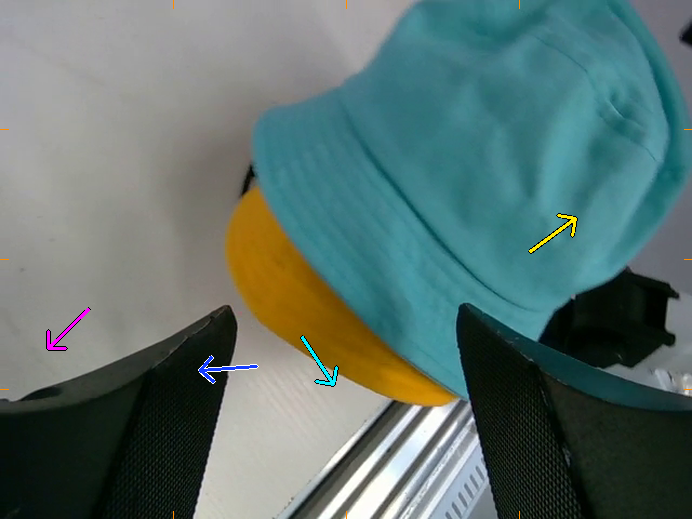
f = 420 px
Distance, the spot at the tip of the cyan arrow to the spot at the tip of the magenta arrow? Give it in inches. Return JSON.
{"estimate_in": 7.9}
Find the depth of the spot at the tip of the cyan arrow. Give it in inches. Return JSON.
{"estimate_in": 13.7}
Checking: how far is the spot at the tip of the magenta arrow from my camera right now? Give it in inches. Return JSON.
{"estimate_in": 9.6}
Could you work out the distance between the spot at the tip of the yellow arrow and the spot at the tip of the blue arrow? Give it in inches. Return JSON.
{"estimate_in": 6.0}
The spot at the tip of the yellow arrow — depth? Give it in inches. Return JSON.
{"estimate_in": 6.7}
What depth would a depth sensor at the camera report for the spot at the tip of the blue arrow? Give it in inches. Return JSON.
{"estimate_in": 4.5}
